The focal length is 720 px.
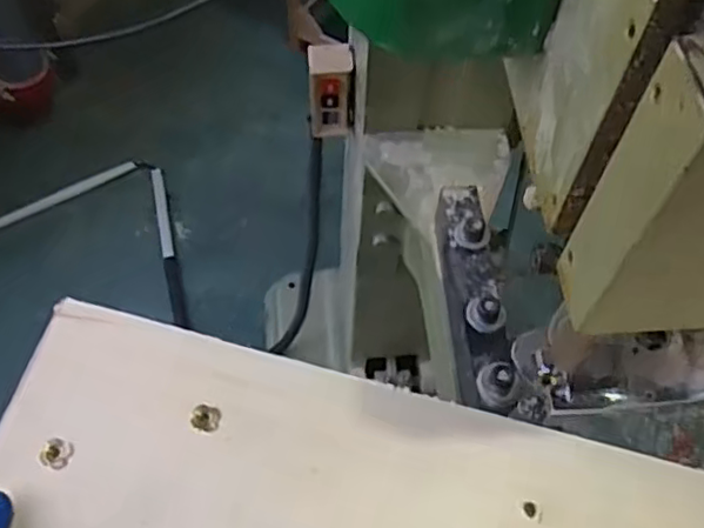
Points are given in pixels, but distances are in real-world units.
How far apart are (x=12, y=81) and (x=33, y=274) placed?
457mm

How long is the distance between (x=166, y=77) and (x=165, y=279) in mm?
607

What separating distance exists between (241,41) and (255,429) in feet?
5.526

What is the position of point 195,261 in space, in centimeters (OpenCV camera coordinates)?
(-36.4, -0.6, 167.2)

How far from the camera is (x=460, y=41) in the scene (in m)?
0.287

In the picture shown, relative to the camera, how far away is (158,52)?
188.4 cm

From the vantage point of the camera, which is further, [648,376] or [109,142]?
[109,142]

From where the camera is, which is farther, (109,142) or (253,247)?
(109,142)

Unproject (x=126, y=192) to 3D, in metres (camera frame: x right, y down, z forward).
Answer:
(-0.547, -0.174, 1.738)

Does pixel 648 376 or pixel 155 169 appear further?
pixel 155 169

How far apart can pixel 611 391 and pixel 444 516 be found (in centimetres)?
12.1

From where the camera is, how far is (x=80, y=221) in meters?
1.690

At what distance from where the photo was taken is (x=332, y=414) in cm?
43.6

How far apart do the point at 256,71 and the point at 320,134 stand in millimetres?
1184

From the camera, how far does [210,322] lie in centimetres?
155.2

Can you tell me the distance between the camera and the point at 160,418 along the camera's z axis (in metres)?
0.433

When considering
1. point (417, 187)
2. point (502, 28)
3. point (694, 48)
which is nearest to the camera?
point (694, 48)

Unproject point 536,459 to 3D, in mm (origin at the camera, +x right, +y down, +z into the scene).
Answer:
(109, 116, 429)

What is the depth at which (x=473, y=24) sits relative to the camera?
0.917 feet

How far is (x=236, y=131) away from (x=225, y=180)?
197 millimetres

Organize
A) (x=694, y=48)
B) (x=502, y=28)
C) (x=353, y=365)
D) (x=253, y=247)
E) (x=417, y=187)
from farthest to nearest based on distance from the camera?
(x=253, y=247) → (x=353, y=365) → (x=417, y=187) → (x=502, y=28) → (x=694, y=48)

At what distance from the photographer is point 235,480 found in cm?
41.8

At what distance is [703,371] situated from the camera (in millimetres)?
409
